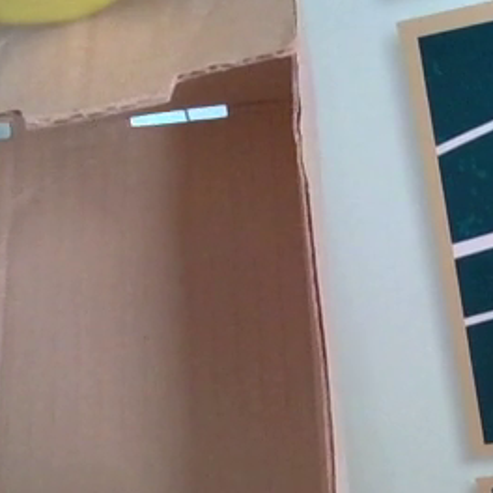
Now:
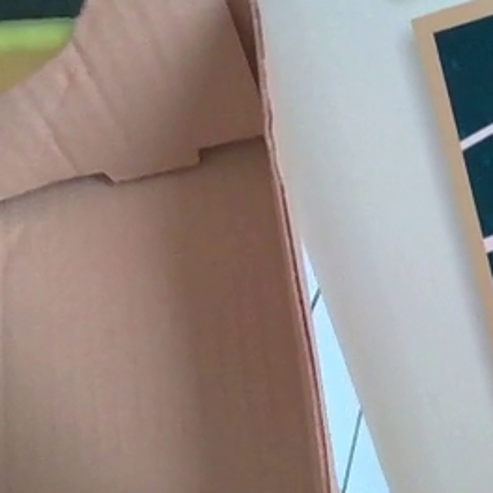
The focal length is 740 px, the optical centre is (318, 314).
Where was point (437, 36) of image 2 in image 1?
[421, 40]
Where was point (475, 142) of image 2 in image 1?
[450, 148]
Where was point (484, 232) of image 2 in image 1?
[453, 238]
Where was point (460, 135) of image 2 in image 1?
[436, 140]
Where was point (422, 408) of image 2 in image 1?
[381, 410]
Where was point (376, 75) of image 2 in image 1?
[358, 74]
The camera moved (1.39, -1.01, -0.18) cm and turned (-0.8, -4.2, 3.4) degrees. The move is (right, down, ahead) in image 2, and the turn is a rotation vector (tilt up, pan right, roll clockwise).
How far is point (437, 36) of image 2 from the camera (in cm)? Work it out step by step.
Match in image 1: (421, 40)
Lens distortion: small
Corrected for the turn = (421, 40) rotated by (0.8, 4.2, -3.4) degrees = (461, 17)
Disparity in x = 461 − 437 = 24 px
Pixels from centre = 461 − 318 = 143 px
Depth = (focal length × move right − pixels from centre × move ahead) / disparity = (740 × 1.39 − 143 × (-0.18)) / 24 = (1028.6 − (-25.74)) / 24 = 1054.34 / 24 = 43.9 cm
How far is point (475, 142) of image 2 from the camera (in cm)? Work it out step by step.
Match in image 1: (450, 148)
Lens distortion: small
Corrected for the turn = (450, 148) rotated by (0.8, 4.2, -3.4) degrees = (497, 125)
Disparity in x = 497 − 475 = 22 px
Pixels from centre = 497 − 318 = 179 px
Depth = (focal length × move right − pixels from centre × move ahead) / disparity = (740 × 1.39 − 179 × (-0.18)) / 22 = (1028.6 − (-32.22)) / 22 = 1060.82 / 22 = 48.2 cm
